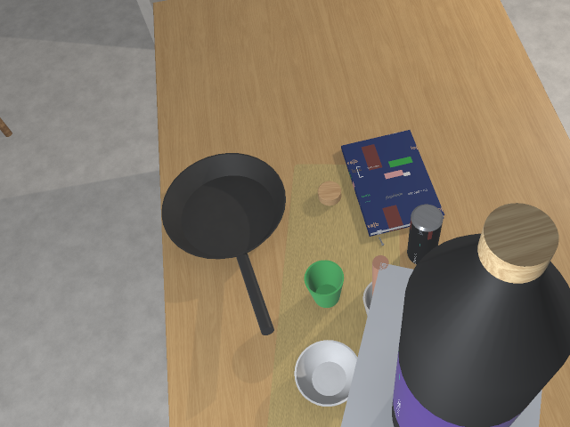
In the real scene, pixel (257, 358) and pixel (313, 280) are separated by seventeen centimetres, point to point.
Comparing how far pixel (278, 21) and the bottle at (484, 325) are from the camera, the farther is pixel (278, 21).
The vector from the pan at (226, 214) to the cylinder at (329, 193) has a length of twenty-one centimetres.
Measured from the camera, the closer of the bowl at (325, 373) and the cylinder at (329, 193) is the bowl.
